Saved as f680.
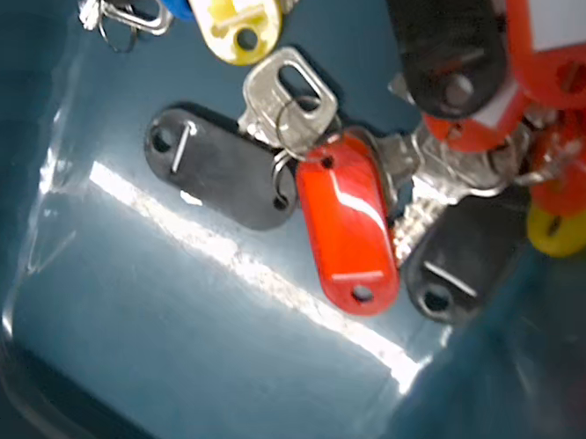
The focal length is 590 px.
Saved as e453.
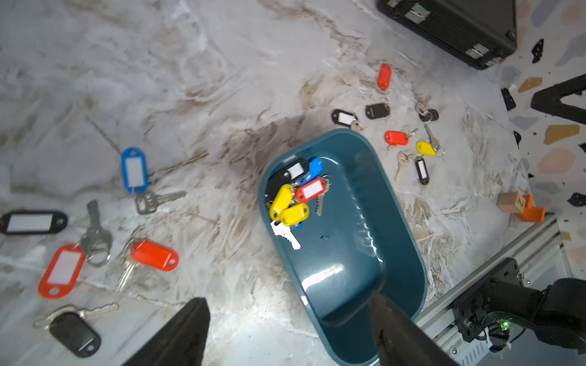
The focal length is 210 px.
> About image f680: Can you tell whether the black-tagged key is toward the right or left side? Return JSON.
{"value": "left"}
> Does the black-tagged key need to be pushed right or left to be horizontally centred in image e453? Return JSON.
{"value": "right"}
